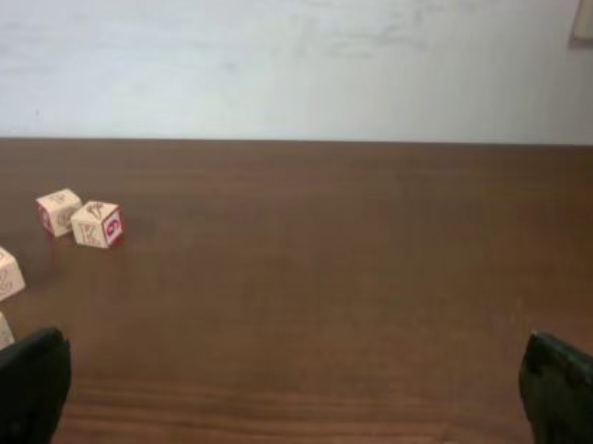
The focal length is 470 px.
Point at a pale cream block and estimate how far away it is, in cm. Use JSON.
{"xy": [58, 205], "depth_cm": 42.6}
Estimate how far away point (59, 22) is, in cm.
56.6
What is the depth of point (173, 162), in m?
0.57
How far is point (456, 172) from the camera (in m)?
0.56
